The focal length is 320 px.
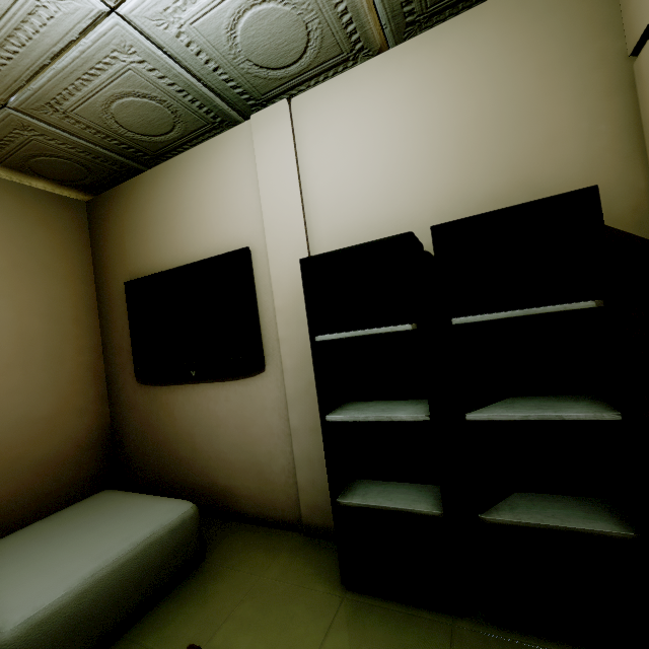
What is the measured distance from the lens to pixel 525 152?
60.7 inches

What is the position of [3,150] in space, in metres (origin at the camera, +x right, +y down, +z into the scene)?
(-2.18, -1.18, 2.20)

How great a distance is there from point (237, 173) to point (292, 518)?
239cm

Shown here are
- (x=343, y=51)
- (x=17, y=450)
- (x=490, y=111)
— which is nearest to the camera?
(x=490, y=111)

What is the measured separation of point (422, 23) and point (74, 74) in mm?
1827

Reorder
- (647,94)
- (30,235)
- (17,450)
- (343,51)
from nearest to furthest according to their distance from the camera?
(647,94), (343,51), (17,450), (30,235)

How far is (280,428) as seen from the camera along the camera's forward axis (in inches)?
86.1

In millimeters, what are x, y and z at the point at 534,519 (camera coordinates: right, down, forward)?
(828, 768, 1277)

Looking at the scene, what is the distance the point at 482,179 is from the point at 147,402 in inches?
114

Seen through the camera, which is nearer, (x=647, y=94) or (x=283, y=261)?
(x=647, y=94)

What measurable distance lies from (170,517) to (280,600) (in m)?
0.74

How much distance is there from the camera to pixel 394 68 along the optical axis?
1789 millimetres

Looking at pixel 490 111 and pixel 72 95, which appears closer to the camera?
pixel 490 111

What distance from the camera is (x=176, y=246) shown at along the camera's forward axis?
255 cm

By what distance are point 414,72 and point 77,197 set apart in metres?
2.98

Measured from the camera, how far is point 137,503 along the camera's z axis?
2033 millimetres

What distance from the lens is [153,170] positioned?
2.63m

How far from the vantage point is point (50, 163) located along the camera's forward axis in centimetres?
241

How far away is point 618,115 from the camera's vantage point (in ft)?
4.58

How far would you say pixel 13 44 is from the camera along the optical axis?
4.92 ft

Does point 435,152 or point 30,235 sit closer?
point 435,152

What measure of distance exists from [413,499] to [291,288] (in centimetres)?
135

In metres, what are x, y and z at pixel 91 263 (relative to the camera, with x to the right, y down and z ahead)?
(-2.16, -0.57, 3.02)
